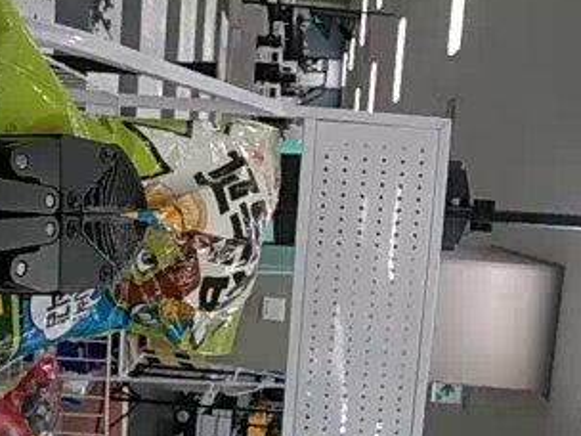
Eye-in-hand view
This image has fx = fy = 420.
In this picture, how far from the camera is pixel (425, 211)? Depth: 54.2 cm.
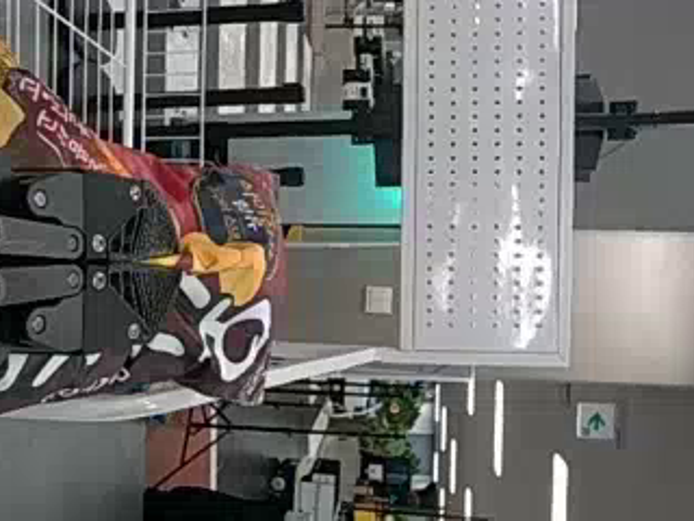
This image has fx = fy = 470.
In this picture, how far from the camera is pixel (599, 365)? Depth: 214.3 cm.
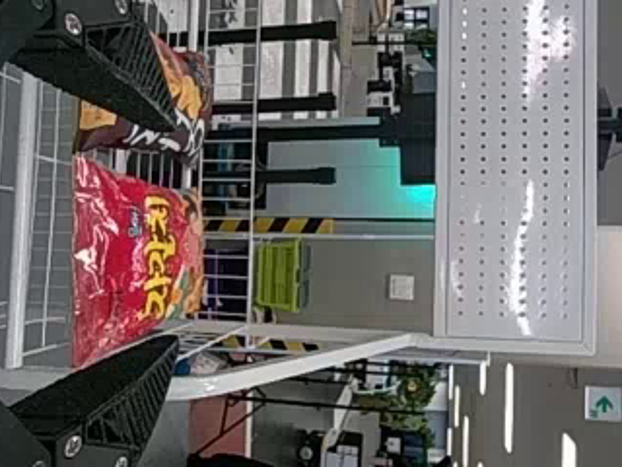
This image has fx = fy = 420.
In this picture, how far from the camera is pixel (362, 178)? Depth: 228.8 cm.
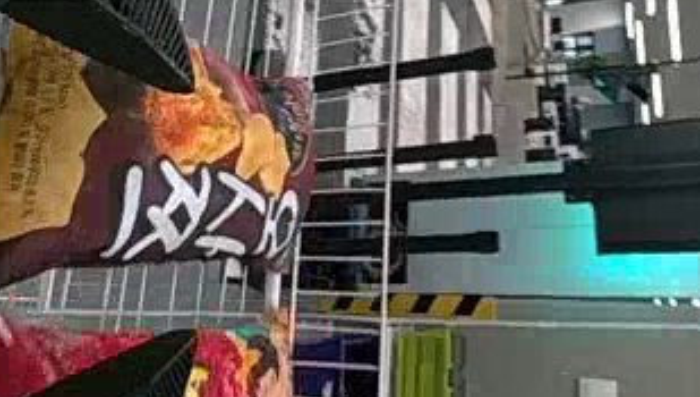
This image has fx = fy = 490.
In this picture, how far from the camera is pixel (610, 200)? Depth: 118.3 cm.
